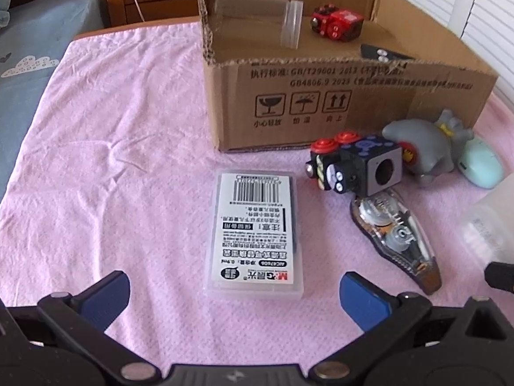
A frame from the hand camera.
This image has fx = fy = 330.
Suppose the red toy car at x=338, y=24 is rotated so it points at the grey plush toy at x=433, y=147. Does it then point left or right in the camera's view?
right
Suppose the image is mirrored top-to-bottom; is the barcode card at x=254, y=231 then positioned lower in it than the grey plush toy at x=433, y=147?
no
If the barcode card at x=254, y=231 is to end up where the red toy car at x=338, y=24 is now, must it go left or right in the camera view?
right
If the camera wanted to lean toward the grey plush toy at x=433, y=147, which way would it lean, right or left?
right
